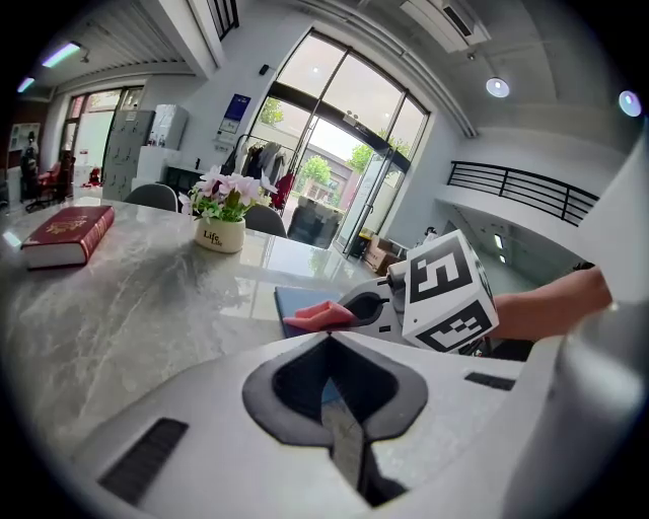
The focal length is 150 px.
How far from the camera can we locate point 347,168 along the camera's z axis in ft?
10.533

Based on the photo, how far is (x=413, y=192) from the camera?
3326 millimetres

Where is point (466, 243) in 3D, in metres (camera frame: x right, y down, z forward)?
(0.113, -0.011, 0.096)

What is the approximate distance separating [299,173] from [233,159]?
1.340 meters

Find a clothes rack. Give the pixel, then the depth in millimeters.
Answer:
(254, 162), 2077 millimeters

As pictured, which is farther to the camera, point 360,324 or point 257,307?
point 257,307

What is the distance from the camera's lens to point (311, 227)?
215.9 centimetres

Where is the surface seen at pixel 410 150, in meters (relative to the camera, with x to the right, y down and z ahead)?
(2.197, -2.799, 3.210)

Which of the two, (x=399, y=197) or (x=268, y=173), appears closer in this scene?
(x=268, y=173)

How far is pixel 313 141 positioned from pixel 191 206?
337.6cm

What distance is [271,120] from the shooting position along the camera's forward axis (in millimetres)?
2248

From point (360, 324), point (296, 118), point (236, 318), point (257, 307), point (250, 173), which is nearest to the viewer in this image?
point (360, 324)

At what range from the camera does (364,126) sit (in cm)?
263.9

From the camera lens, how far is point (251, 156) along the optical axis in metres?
2.030

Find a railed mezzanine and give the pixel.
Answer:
(528, 192)

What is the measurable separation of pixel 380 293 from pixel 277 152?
2778 mm

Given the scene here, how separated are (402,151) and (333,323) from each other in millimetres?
4502

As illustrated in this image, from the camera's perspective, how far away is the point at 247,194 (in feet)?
0.976

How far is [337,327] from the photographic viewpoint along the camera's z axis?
0.185 m
